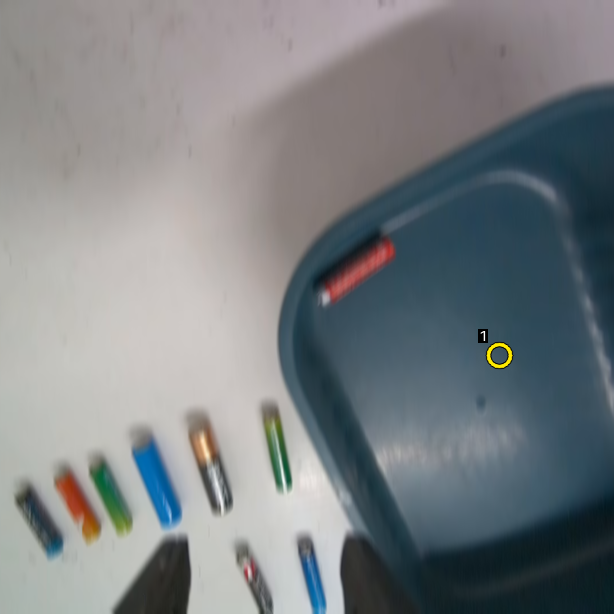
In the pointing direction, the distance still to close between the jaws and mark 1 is 12 cm.
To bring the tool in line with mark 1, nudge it right.
